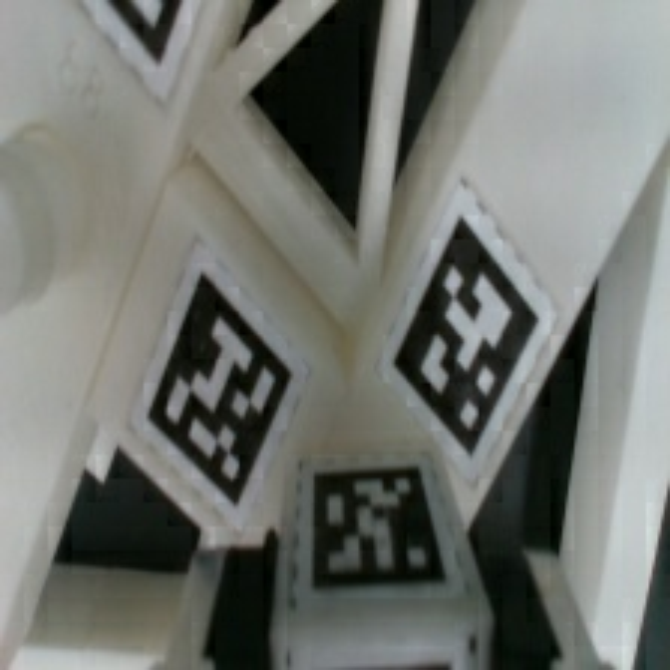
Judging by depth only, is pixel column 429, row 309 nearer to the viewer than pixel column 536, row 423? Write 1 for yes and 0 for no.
1
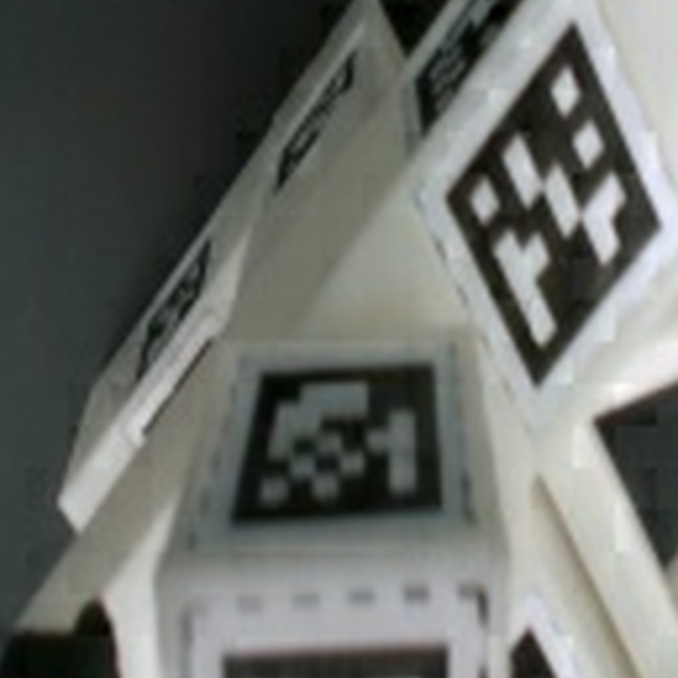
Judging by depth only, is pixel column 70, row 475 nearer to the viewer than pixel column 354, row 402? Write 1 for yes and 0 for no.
0
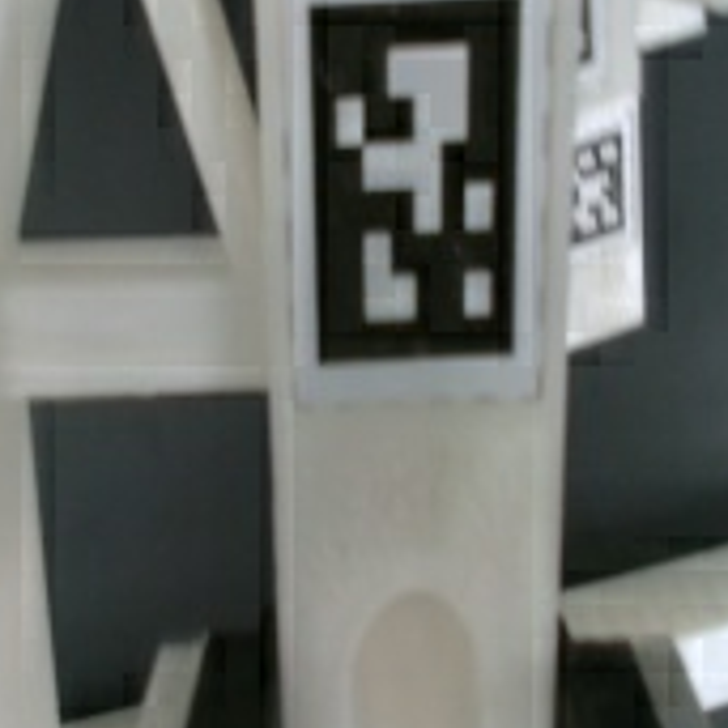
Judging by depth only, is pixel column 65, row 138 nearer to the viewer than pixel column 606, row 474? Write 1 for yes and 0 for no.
1
